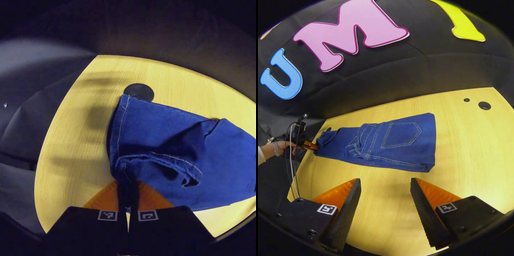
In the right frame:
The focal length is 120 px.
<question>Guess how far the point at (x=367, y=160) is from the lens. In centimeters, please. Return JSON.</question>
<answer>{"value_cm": 37.3}</answer>
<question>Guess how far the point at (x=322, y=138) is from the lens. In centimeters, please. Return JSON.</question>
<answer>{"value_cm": 63.0}</answer>
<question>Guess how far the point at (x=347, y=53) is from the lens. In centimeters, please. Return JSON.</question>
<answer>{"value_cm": 31.1}</answer>
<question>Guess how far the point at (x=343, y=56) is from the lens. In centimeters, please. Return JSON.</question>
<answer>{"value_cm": 32.1}</answer>
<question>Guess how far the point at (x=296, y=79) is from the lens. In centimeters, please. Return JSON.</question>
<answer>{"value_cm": 37.8}</answer>
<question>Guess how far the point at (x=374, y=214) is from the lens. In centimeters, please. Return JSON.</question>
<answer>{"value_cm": 23.0}</answer>
